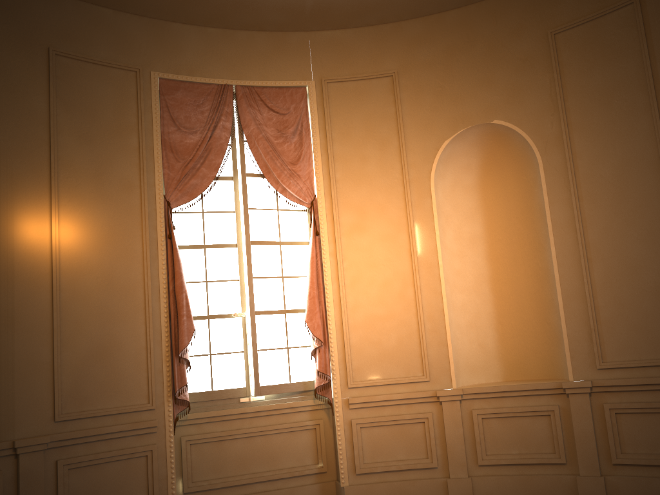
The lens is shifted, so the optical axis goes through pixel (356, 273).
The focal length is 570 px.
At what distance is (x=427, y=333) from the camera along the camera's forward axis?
4916 millimetres

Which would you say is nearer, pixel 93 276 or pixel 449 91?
pixel 93 276

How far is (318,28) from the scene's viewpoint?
5310mm

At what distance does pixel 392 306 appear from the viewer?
16.3 feet

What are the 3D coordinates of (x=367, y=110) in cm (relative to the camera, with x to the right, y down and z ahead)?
(10, -150, 523)

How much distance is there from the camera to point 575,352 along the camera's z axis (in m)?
4.52

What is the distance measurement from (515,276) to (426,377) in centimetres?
126

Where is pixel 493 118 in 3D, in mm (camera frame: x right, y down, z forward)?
(1191, -1353, 4968)

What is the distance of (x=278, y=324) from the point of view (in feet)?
16.5

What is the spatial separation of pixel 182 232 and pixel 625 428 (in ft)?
12.8

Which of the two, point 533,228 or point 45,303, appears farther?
point 533,228

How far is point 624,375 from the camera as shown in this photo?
170 inches

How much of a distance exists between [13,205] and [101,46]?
60.5 inches

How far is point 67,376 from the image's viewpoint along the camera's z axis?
4106 mm

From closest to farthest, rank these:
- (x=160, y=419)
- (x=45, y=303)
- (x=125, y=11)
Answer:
(x=45, y=303), (x=160, y=419), (x=125, y=11)

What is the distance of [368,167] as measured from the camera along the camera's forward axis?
516 centimetres

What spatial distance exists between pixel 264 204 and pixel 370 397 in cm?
195

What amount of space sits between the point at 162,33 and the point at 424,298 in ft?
10.6

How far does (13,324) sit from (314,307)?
2.21 m

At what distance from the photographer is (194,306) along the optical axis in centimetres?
491

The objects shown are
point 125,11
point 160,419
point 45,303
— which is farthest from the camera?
point 125,11

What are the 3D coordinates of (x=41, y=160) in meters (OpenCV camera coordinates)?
(-2.33, -0.84, 4.23)
